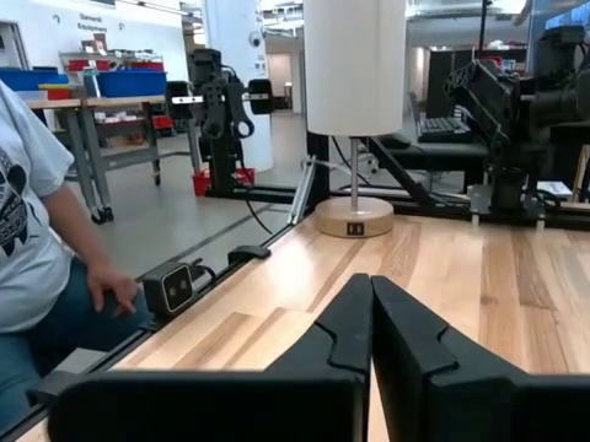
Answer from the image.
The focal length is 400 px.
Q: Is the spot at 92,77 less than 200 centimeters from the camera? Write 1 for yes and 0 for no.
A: 0
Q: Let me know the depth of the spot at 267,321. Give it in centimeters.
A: 44.0 centimeters
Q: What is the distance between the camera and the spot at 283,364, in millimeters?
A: 61 millimeters
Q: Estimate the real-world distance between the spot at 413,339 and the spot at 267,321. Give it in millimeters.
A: 386 millimeters
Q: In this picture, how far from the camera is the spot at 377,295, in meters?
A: 0.089 meters
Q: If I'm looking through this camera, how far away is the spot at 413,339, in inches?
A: 2.7 inches
